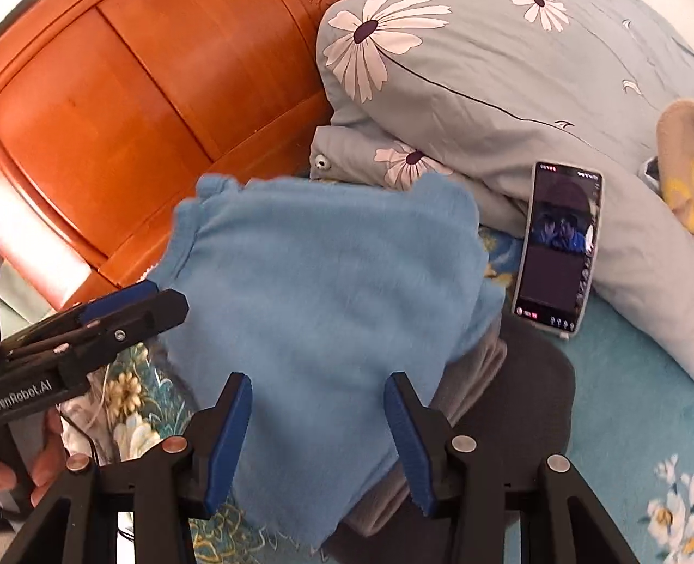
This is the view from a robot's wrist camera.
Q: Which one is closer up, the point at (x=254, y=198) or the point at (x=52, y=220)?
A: The point at (x=254, y=198) is closest.
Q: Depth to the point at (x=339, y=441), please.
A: Looks like 12.3 cm.
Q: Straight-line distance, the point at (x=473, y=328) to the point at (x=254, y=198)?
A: ~14.9 cm
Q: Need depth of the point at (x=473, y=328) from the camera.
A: It's about 16.4 cm away.
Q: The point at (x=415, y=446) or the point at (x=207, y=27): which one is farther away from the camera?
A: It would be the point at (x=207, y=27).
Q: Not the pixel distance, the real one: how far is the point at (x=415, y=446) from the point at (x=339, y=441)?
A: Approximately 5.2 cm.
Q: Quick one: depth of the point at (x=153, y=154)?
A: Close to 46.5 cm.
